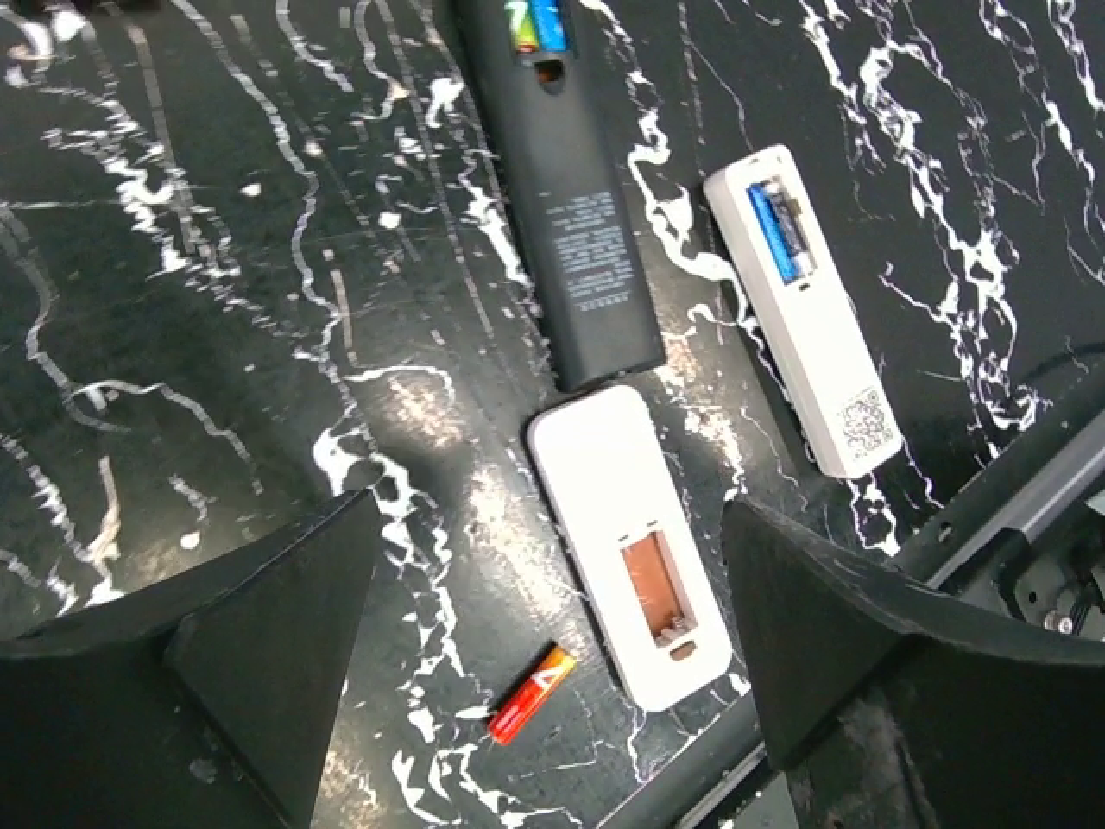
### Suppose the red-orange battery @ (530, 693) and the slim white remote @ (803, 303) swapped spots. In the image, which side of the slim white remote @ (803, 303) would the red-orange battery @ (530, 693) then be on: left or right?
right

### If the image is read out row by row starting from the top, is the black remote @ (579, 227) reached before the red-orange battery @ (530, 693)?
yes

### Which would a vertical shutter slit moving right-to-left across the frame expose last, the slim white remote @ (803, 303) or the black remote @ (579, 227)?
the black remote

